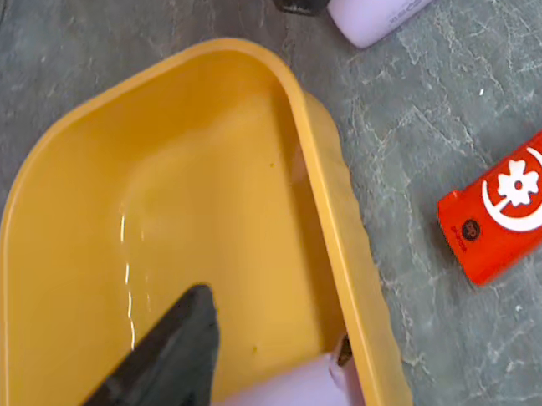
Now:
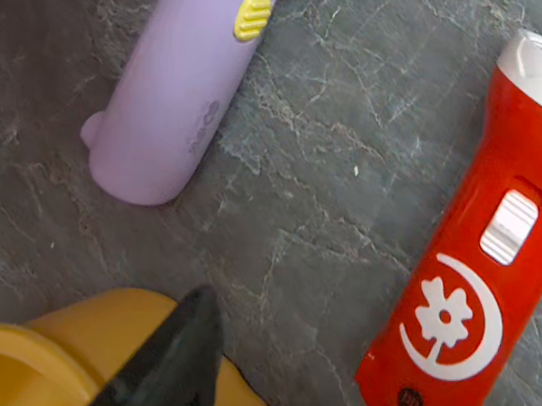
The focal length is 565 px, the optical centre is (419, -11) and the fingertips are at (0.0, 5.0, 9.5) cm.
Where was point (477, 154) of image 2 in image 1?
out of view
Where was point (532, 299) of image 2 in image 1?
out of view
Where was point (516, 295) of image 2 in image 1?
out of view
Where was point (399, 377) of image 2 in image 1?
[470, 211]
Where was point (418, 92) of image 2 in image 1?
out of view
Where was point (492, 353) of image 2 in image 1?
[539, 223]
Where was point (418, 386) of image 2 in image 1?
[481, 221]
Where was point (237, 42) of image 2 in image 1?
out of view
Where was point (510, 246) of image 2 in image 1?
out of view
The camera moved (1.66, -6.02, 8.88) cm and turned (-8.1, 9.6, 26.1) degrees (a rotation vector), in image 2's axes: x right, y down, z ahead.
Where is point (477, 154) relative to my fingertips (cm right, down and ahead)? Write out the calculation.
Same point in image 1: out of view, so can't triangulate
Depth ≈ 16.6 cm
Right of the camera ≈ 1.7 cm
Down from the camera ≈ 4.5 cm
Offset = (right, down, depth) − fingertips = (1.7, 4.5, 16.6) − (0.0, 5.0, 9.5) = (1.7, -0.5, 7.1) cm
Would closing now pinch that exact spot? no
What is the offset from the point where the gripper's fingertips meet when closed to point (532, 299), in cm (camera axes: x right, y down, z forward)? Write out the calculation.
Same point in image 1: out of view, so can't triangulate
Depth ≈ 15.8 cm
Right of the camera ≈ 3.2 cm
Down from the camera ≈ 8.1 cm
Offset = (right, down, depth) − fingertips = (3.2, 8.1, 15.8) − (0.0, 5.0, 9.5) = (3.2, 3.1, 6.3) cm
Would closing now pinch that exact spot? no
